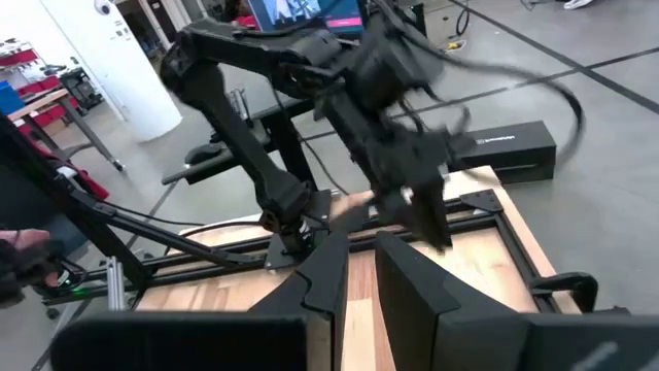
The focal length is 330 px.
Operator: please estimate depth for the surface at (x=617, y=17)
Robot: It's 10.4 ft away.
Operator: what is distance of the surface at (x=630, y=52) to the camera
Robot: Estimated at 8.6 ft.
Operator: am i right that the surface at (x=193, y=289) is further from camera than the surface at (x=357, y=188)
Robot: No
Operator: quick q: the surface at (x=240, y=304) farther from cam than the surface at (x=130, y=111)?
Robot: No
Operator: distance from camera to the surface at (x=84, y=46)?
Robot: Its depth is about 11.3 ft.
